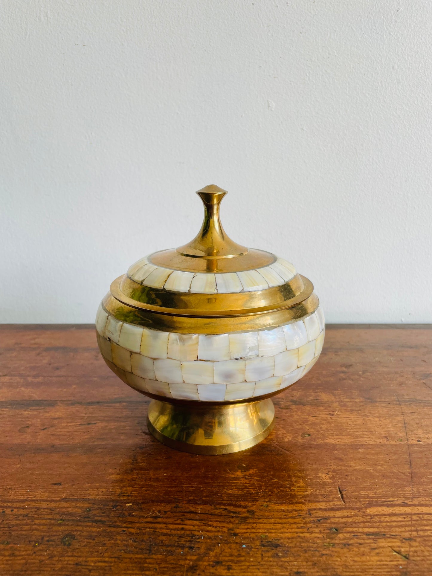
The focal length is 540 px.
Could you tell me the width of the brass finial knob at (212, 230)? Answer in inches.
1.6 inches.

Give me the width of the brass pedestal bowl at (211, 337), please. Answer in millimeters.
121 millimeters.

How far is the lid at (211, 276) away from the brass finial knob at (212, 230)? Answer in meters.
0.041 meters.

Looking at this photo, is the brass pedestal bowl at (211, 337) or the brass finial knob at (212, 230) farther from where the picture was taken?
The brass finial knob.

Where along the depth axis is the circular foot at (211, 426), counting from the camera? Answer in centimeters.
31.4 centimeters.

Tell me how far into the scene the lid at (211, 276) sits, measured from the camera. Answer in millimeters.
288 millimeters.

